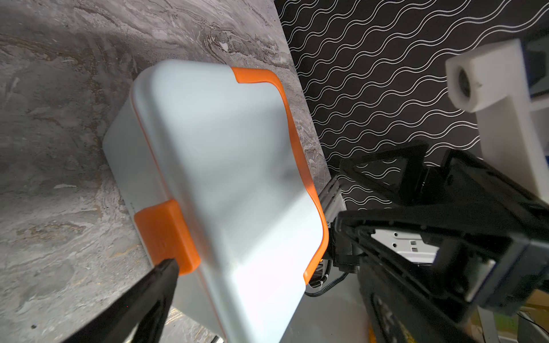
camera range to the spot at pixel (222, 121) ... 147 mm
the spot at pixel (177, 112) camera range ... 122 mm
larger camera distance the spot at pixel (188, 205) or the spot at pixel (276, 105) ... the spot at pixel (276, 105)
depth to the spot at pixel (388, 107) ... 542 mm
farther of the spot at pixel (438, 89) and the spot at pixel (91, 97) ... the spot at pixel (438, 89)
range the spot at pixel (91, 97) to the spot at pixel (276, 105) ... 201 mm
